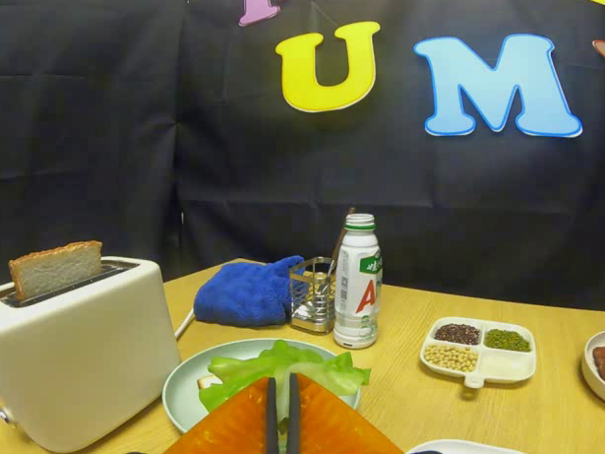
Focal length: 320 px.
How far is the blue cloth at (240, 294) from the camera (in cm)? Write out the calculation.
True size ≈ 16.1 cm
Edge pixels: (194, 300), (288, 289)
Size in pixels = √((288 - 194)² + (300 - 289)²) = 95 px
Depth = focal length × true size / size in pixels = 320 × 16.1 / 95 = 54.2 cm
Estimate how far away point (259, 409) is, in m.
0.114
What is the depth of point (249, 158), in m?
0.913
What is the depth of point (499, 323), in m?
0.390
